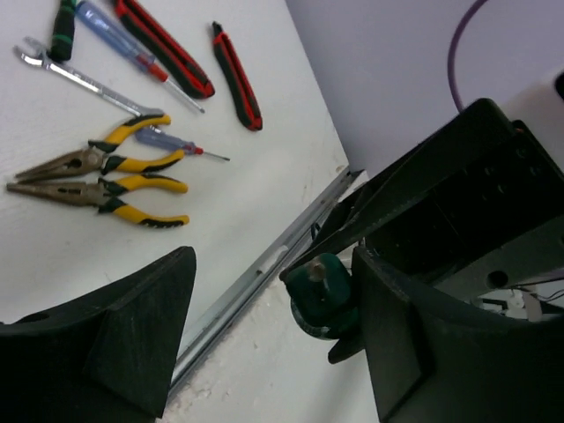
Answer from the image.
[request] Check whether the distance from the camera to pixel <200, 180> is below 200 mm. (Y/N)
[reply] N
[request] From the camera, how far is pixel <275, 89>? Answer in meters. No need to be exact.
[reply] Approx. 0.59 m
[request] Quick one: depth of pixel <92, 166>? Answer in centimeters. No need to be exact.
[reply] Approx. 31 cm
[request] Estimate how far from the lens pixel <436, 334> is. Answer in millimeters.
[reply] Approx. 66 mm
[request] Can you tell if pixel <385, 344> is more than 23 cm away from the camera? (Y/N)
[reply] N
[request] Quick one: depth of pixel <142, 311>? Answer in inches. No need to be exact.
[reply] Approx. 4 in
